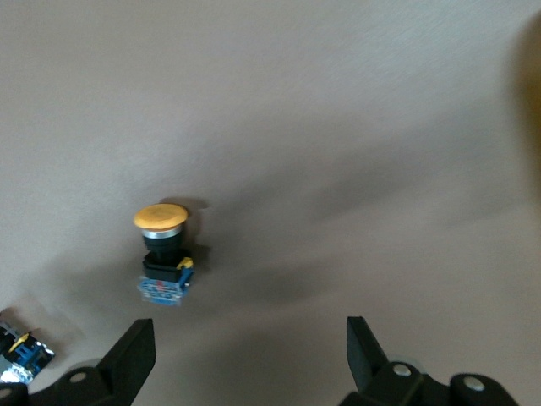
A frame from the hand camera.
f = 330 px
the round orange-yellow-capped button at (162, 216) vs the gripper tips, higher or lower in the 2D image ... higher
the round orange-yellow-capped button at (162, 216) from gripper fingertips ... 117mm
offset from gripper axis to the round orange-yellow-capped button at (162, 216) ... 70mm left and 42mm up
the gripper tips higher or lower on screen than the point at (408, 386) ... higher
